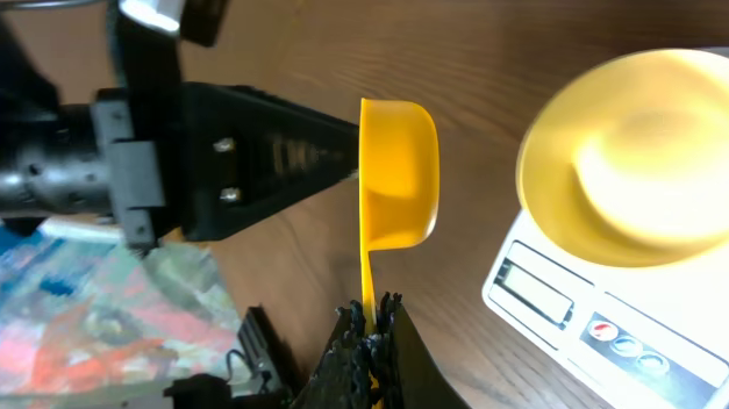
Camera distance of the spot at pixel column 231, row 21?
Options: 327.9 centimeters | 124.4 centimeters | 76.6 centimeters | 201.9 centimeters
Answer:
76.6 centimeters
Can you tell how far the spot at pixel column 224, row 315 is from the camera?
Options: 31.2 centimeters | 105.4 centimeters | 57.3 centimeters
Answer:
105.4 centimeters
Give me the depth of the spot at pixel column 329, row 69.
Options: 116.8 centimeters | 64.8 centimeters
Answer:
64.8 centimeters
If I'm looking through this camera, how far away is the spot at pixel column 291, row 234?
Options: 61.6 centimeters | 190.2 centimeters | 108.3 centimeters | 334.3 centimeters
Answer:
61.6 centimeters
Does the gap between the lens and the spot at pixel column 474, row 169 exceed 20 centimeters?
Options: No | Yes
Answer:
Yes
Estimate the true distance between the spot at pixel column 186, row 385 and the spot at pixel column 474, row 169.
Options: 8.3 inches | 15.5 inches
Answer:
15.5 inches
